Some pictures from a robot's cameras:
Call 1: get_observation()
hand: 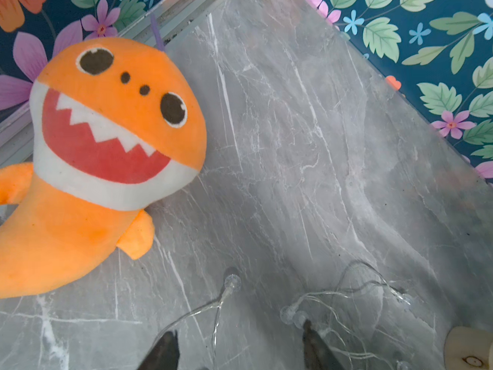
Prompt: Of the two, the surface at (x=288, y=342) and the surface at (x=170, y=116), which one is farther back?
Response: the surface at (x=288, y=342)

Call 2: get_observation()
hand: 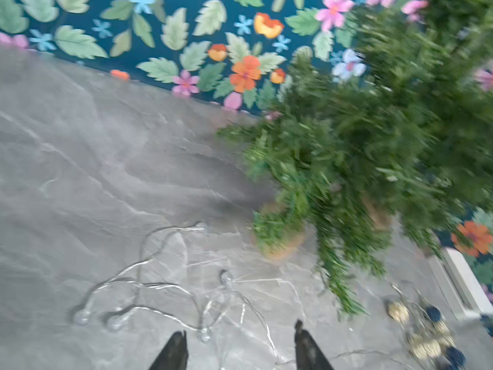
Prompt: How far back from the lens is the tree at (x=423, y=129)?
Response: 0.225 metres

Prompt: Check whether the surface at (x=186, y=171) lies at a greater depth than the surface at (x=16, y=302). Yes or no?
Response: yes

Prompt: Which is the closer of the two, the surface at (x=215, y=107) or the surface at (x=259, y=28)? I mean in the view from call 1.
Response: the surface at (x=215, y=107)

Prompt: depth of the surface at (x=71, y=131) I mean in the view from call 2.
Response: 0.384 metres

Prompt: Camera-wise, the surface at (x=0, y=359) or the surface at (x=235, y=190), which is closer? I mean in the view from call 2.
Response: the surface at (x=0, y=359)

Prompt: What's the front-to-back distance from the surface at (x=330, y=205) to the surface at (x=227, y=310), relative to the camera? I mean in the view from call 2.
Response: 0.047 metres

